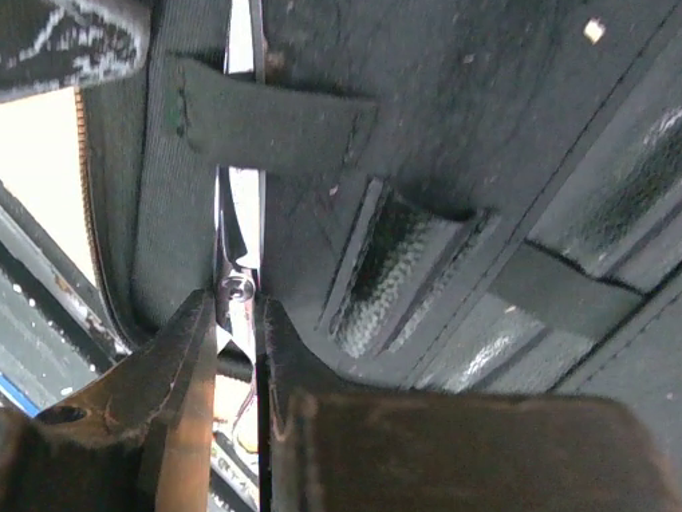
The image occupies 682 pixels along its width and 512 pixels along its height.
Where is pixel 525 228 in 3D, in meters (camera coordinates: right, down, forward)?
(0.039, -0.006, 0.129)

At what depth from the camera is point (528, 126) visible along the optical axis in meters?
0.11

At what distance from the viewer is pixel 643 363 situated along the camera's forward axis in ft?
0.51

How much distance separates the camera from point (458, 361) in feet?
0.55

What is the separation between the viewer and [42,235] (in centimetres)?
19.2

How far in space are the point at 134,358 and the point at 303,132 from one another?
5.2 centimetres

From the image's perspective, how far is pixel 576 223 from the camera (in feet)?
0.43

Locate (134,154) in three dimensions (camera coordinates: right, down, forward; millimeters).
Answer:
(-43, -21, 115)

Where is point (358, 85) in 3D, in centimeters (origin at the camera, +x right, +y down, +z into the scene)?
(0.3, -3.1, 10.6)

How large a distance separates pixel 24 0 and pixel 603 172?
0.354ft

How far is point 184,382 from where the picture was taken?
0.283ft

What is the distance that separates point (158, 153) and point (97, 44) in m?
0.03

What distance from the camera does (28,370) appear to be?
0.803ft

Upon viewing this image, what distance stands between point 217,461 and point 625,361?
0.547 feet

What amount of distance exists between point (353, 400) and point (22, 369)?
0.855 ft

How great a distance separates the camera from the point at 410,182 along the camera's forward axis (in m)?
0.12

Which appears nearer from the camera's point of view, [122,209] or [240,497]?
[122,209]

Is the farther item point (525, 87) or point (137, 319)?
point (137, 319)

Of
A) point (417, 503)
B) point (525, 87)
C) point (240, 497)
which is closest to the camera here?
point (417, 503)

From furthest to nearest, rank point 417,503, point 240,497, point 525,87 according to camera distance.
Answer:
1. point 240,497
2. point 525,87
3. point 417,503

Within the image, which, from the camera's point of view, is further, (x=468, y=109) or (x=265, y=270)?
(x=265, y=270)

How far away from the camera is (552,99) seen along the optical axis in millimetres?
110

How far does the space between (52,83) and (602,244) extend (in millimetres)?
118
